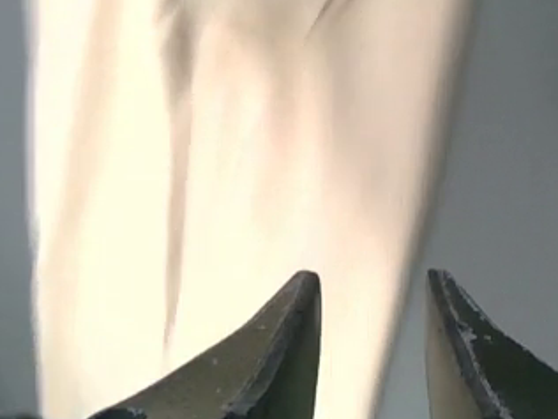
The Euclidean distance from the surface at (x=182, y=75) to the surface at (x=338, y=179) measures 8.9cm.
The picture puts the surface at (x=338, y=179) at a depth of 27.1cm.
The camera's distance to the surface at (x=4, y=34) comes out to 40.8cm.
The offset in depth of the surface at (x=348, y=416) relative to the surface at (x=267, y=384) is 21.0cm.
